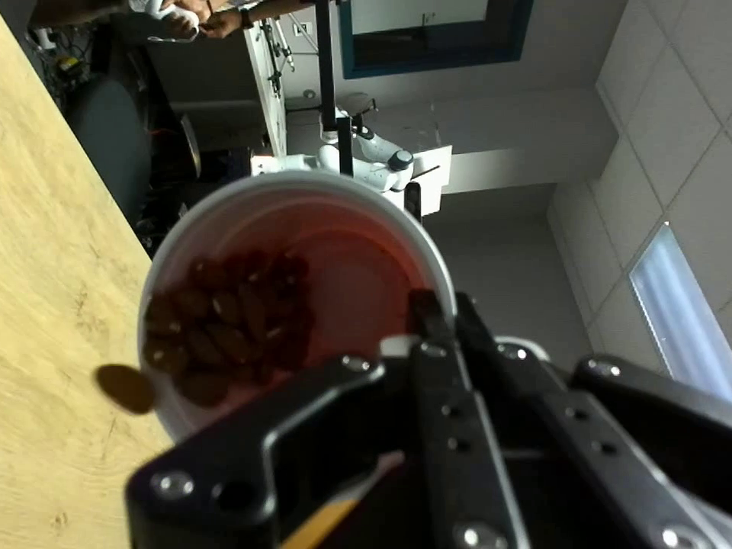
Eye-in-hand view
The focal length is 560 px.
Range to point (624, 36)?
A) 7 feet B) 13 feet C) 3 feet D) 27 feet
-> B)
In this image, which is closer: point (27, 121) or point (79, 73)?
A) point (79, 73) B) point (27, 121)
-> B)
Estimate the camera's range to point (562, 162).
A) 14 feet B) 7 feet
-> A)
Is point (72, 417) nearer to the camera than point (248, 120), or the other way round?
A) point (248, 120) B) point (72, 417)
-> B)
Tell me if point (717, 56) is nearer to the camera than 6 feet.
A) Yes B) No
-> B)
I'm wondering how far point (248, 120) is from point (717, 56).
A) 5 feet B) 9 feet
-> B)
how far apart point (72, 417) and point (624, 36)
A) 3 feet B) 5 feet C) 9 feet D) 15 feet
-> D)
